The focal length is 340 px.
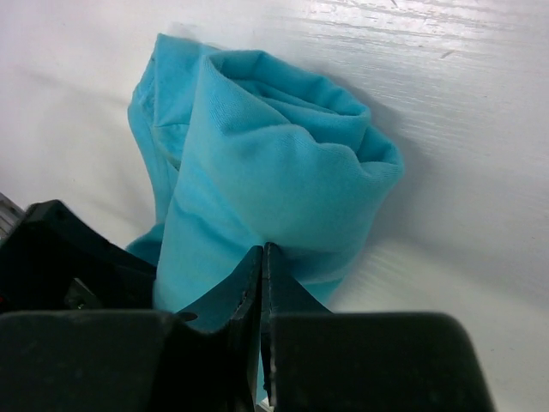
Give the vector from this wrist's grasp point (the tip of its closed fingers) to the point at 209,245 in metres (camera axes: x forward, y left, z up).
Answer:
(0.008, 0.026, 0.002)

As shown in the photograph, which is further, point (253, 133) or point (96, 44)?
point (96, 44)

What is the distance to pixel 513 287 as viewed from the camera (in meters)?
0.14

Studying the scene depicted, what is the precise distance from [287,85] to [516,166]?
0.09m

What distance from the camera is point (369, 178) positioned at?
0.12 metres

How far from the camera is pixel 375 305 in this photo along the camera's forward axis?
18.2 centimetres

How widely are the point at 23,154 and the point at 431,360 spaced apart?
50.6 cm

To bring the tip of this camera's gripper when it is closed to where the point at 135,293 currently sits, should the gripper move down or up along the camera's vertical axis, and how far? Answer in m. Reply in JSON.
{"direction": "down", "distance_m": 0.036}

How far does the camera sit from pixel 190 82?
0.17 meters

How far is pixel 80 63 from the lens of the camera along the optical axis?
0.27 meters

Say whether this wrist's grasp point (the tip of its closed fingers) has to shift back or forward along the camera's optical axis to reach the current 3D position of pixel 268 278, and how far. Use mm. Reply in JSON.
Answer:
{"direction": "back", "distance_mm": 47}

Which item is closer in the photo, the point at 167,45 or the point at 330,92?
the point at 330,92

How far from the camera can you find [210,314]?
7.5cm

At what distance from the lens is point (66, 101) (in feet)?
1.00

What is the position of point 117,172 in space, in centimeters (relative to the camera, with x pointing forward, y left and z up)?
(29.5, 13.9, 3.2)

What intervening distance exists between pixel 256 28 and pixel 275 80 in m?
0.04

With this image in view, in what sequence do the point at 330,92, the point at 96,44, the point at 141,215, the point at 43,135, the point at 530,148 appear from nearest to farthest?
the point at 530,148
the point at 330,92
the point at 96,44
the point at 141,215
the point at 43,135

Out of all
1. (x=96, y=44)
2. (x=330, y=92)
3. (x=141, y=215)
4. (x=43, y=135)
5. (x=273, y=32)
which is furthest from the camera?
(x=43, y=135)

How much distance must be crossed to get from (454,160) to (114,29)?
22.9cm

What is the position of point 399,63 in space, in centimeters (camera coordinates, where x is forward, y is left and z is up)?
(13.3, -4.9, 5.7)

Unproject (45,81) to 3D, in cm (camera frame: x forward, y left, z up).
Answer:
(31.4, 21.7, 11.9)

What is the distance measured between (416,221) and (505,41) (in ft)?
0.24

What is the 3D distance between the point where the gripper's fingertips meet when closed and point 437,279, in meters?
0.08

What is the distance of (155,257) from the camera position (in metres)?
0.22

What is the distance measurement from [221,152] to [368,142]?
5.8 cm

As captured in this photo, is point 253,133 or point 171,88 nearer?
point 253,133

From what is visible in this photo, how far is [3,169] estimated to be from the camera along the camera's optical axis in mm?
474
